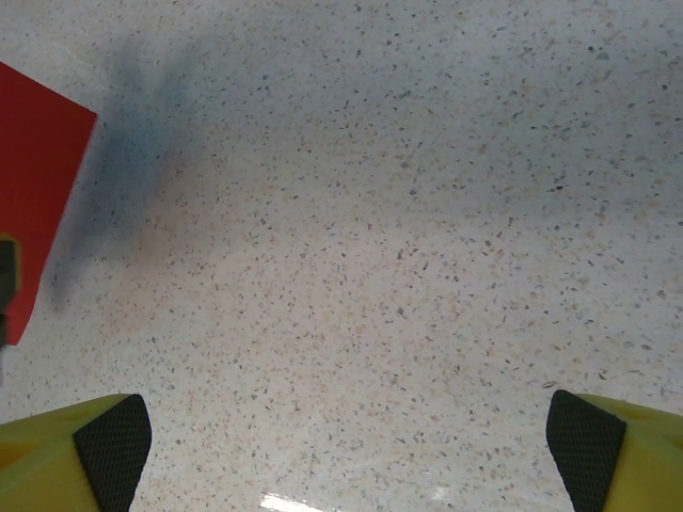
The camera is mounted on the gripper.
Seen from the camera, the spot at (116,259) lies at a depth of 0.336 m.
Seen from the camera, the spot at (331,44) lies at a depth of 0.276 m.
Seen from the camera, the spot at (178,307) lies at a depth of 0.301 m.
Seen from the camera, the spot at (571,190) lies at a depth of 0.205 m.
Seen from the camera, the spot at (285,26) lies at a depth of 0.294 m.
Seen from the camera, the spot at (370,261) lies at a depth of 0.244 m.
